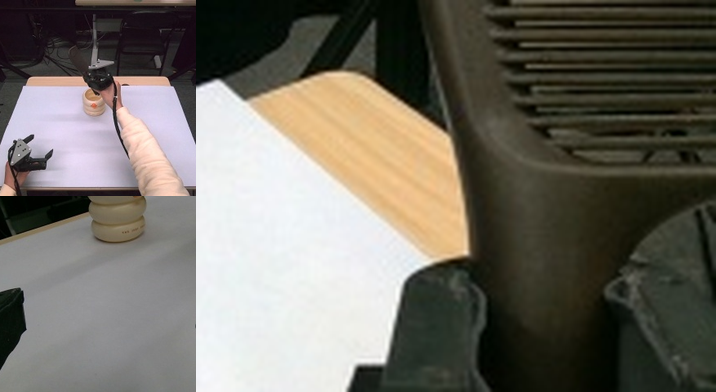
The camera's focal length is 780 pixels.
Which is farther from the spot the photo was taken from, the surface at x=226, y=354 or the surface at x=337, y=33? The surface at x=337, y=33.
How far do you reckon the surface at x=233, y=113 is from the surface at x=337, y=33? 39.2 inches.
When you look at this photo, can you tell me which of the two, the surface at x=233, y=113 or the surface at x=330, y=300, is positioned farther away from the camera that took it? The surface at x=233, y=113.
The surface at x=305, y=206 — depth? 15.9 inches.
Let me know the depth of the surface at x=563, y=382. 3.4 inches.
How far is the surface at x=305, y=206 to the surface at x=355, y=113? 4.5 inches.
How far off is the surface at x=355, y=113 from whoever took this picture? 19.8 inches.
